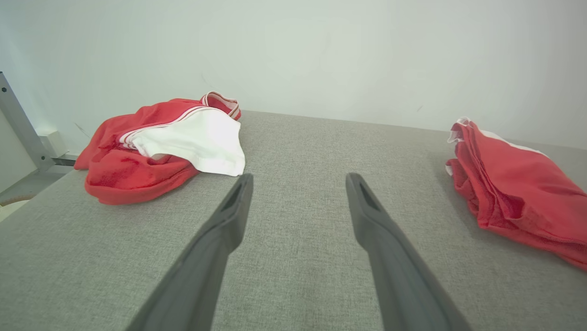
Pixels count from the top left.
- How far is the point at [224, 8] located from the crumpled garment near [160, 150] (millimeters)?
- 470 mm
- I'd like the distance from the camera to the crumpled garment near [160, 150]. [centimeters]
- 23.9 cm
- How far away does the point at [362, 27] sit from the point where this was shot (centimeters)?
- 53.7 cm
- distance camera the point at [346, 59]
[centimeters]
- 57.1 cm
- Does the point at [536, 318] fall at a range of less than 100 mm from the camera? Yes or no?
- no
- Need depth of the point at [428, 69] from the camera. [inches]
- 22.2 in
